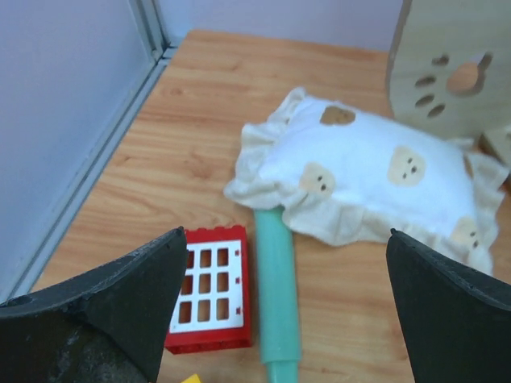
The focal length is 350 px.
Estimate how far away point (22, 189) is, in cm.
35.8
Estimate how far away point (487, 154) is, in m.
0.392
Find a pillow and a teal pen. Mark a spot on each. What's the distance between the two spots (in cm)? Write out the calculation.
Pillow: at (363, 177), depth: about 30.8 cm
Teal pen: at (277, 294), depth: about 27.7 cm
Gap in the image plane: about 12.0 cm
Depth gap = 30.8 - 27.7 = 3.1 cm
Distance = sqrt(gap in the image plane^2 + depth gap^2) = sqrt(12.0^2 + 3.1^2) = 12.4 cm
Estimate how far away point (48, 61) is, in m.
0.367
